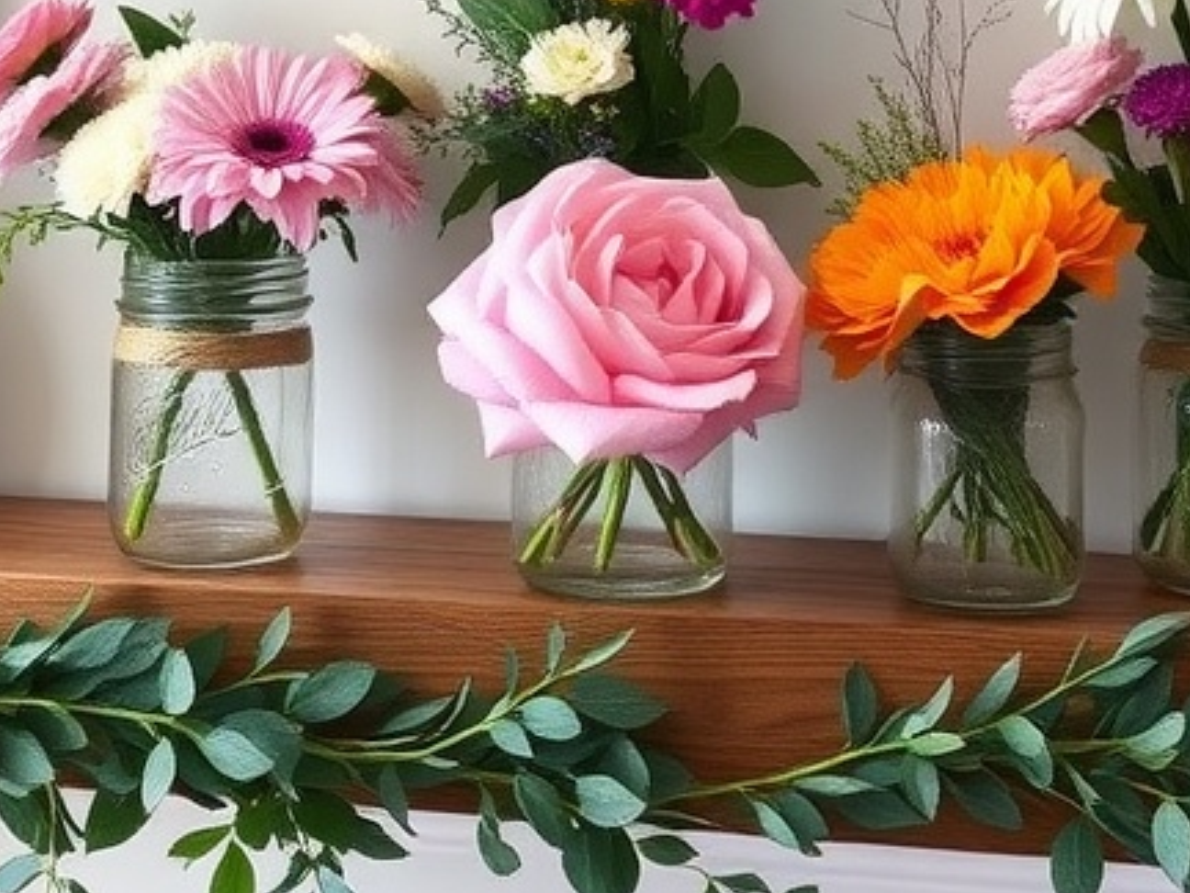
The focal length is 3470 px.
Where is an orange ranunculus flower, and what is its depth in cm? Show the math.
Position in the image: (959, 252)
Opposite edges: (808, 301), (1114, 208)
Size in pixels = sqrt((1114 - 808)**2 + (301 - 208)**2) = 320 px
Actual size ~ 12.7 cm
Distance from the camera = focal length * actual size / size in pixels = 3470 * 12.7 / 320 = 137.7 cm
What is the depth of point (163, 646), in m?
1.368
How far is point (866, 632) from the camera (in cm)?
134.6
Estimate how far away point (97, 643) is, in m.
1.372
